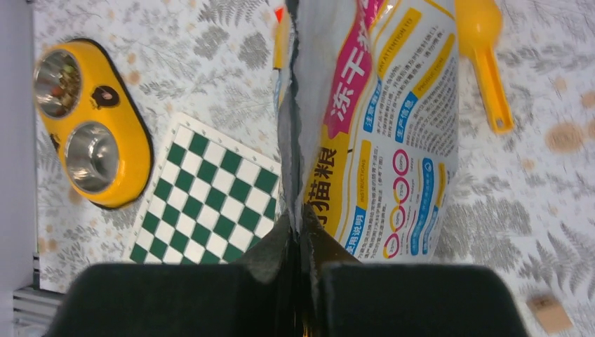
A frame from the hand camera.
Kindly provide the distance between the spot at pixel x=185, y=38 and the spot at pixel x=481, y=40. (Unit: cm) 48.3 cm
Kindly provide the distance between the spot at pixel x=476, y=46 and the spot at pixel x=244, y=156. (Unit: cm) 37.9 cm
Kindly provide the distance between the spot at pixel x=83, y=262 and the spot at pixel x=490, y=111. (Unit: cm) 81.6 cm
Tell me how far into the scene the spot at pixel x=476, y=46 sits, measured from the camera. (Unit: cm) 39.2 cm
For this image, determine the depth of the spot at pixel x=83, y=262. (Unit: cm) 65.5 cm
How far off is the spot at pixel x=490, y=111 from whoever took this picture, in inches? 15.5 in
